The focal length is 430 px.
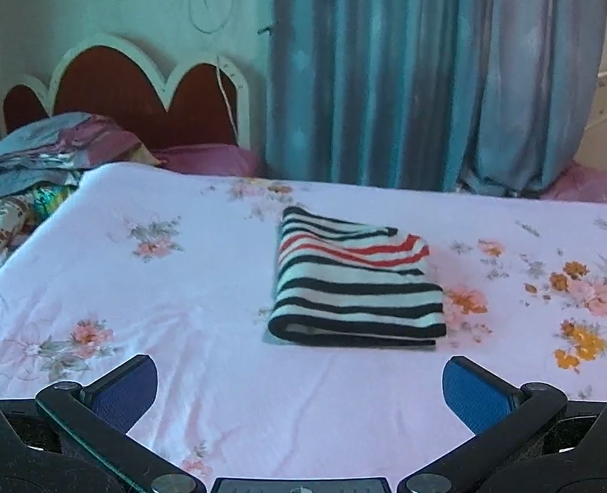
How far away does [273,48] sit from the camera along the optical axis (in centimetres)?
168.6

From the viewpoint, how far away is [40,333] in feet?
1.65

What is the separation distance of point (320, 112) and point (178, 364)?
1.52m

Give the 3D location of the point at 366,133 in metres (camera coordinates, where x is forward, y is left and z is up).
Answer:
(1.822, -0.272, 0.485)

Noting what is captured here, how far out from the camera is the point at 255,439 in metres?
0.41

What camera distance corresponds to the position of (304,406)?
1.469 feet

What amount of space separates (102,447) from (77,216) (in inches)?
30.77

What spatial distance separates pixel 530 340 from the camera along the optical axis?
53.4cm

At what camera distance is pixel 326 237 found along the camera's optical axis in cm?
67.8

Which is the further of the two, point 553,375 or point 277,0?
point 277,0

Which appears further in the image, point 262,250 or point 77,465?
point 262,250

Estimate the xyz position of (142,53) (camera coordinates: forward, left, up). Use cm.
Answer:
(175.6, 72.8, 88.0)

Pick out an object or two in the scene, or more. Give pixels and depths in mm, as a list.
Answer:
- bed (209, 260): 673 mm
- striped garment (354, 286): 570 mm

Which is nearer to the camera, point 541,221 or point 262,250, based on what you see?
point 262,250

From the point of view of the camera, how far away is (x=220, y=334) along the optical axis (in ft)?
1.76

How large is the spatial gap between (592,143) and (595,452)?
224.2cm

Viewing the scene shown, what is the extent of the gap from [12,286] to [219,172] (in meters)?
1.24

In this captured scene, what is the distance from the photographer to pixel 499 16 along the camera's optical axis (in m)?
1.49
